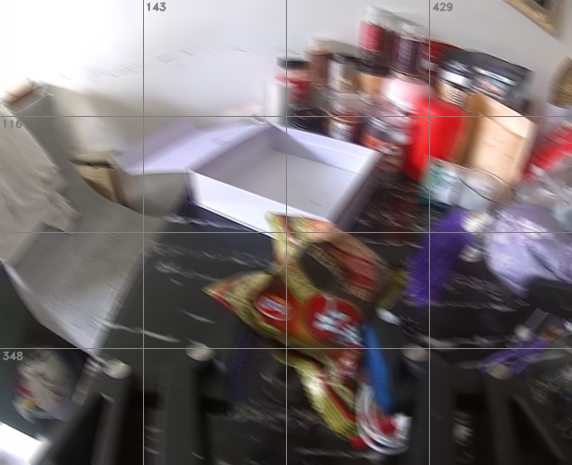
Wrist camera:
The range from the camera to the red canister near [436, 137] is 44.1 centimetres.
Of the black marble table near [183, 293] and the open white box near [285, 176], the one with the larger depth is the open white box.
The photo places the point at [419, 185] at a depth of 52.1 centimetres.
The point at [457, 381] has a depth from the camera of 6.5 centimetres.
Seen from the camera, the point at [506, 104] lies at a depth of 36.1 centimetres.
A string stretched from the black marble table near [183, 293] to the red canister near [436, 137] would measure 47.9 centimetres.
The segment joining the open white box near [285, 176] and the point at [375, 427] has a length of 43.6 centimetres.
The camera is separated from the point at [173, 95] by 72.7 centimetres.
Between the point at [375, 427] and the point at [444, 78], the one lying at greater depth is the point at [444, 78].
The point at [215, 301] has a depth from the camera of 33.2 centimetres.
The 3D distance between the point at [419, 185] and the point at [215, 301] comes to 43.5 centimetres.
